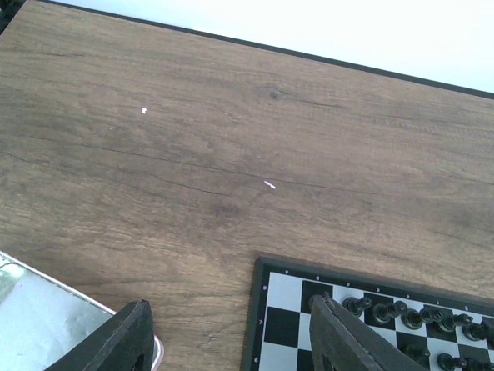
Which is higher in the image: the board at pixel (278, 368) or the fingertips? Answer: The fingertips.
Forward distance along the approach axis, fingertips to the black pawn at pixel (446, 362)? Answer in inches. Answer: Approximately 5.3 inches.
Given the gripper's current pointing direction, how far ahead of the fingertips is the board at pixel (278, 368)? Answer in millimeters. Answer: Approximately 123 millimeters.
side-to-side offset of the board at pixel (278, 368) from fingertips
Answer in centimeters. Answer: 4.1 centimeters right.
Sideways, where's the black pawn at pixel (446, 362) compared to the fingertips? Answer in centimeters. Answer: 19.9 centimeters right.
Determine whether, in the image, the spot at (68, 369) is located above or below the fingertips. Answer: Below.
